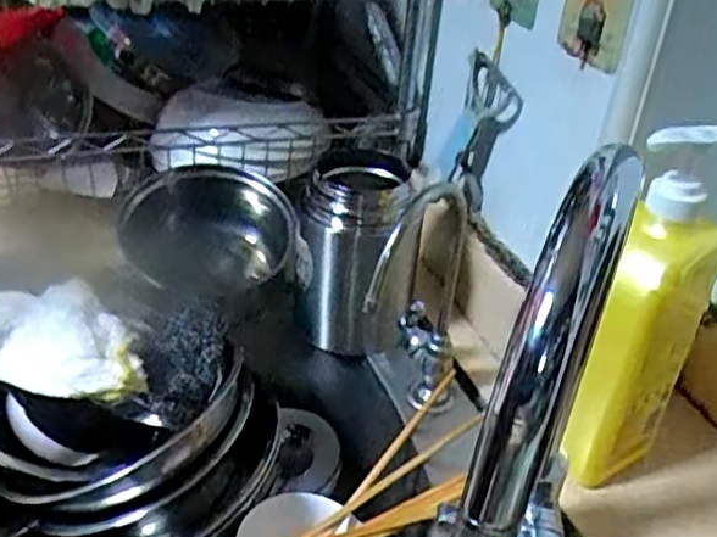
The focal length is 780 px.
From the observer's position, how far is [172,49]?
888 millimetres

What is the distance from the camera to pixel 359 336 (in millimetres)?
724

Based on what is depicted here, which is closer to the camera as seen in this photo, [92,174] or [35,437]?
[35,437]

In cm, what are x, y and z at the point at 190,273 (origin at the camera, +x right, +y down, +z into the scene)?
(-17.1, 0.5, 79.9)

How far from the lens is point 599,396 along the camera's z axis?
1.921ft

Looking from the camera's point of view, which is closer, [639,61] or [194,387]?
[639,61]

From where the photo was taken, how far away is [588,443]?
1.958 feet

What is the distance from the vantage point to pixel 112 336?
0.570m

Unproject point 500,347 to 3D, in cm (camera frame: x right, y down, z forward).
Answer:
(12.9, 7.2, 71.0)

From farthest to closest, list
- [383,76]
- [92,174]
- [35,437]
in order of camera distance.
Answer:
[383,76] → [92,174] → [35,437]

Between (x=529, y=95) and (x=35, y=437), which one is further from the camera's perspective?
(x=529, y=95)

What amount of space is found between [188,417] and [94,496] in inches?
3.59

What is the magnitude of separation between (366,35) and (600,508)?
1.735ft

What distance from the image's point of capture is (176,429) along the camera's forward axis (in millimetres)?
578

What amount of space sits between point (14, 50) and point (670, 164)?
0.705 meters

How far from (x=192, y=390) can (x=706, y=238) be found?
385 mm

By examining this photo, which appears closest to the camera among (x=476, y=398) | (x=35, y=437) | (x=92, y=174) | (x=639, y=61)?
(x=639, y=61)

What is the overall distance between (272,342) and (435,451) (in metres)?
0.240

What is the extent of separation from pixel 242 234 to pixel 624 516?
1.493ft

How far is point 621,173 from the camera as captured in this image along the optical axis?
0.325 metres

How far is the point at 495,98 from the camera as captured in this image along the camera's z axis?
65.8 cm

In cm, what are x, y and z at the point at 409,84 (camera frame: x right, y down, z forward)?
(5.5, -19.9, 84.6)

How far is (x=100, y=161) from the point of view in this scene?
792 mm
